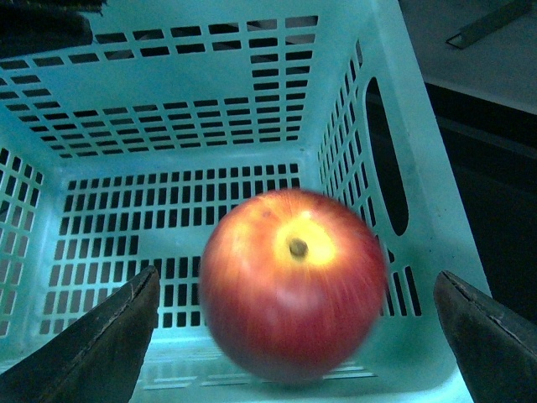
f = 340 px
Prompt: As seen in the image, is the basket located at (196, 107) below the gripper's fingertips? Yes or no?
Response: No

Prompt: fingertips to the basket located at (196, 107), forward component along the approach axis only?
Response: 0.248 m

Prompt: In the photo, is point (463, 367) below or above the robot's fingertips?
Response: Below

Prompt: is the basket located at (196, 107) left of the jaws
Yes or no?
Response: Yes

